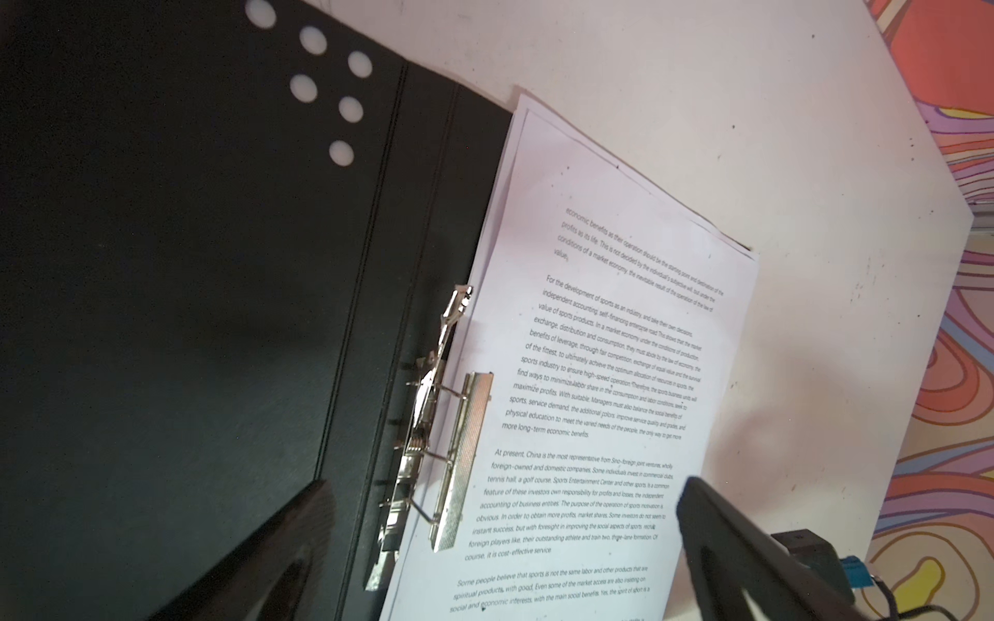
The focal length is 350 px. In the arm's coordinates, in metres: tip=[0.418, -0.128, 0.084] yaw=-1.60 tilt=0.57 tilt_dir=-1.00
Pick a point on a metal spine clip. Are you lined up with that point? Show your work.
Metal spine clip: pixel (474, 395)
Going straight down, the gripper lands at: (427, 412)
Offset right in the image ≈ 0.014 m
Offset up in the image ≈ 0.011 m
Image right, in the arm's axes = (cos(yaw), sin(yaw)) = (cos(-1.60), sin(-1.60)) = (-0.029, -1.000)
Image up, in the arm's axes = (-sin(yaw), cos(yaw)) = (1.000, -0.029)
Move = offset right × image right + offset up × image up = 0.014 × (-0.029, -1.000) + 0.011 × (1.000, -0.029) = (0.011, -0.014) m
Goal = tip + move = (0.418, -0.128) + (0.011, -0.014) = (0.429, -0.142) m
Distance to move = √(0.011² + (-0.014)²) = 0.018 m
Lined up (within 0.02 m)? 0.018 < 0.02, so yes
